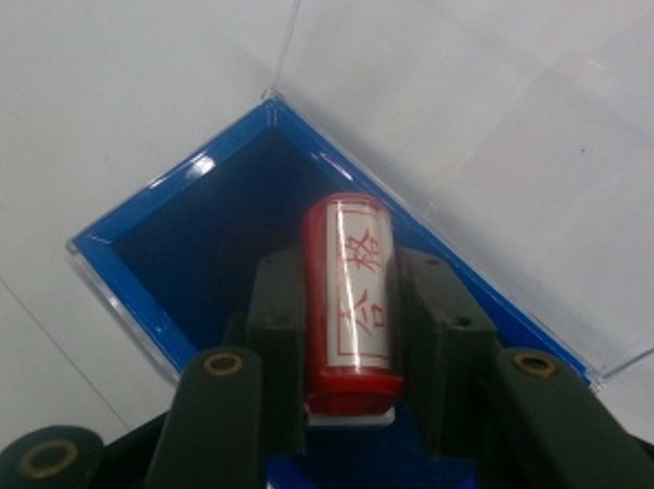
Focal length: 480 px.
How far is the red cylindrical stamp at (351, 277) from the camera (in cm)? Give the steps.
Physical size ≈ 4.6 cm
Endpoints: (348, 193), (356, 415)
Size in pixels = √((356 - 348)² + (415 - 193)²) = 222 px
Depth = focal length × physical size / size in pixels = 480 × 4.6 / 222 = 9.9 cm
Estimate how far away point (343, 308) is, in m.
0.090
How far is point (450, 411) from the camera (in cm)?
7.5
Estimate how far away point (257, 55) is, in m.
0.194
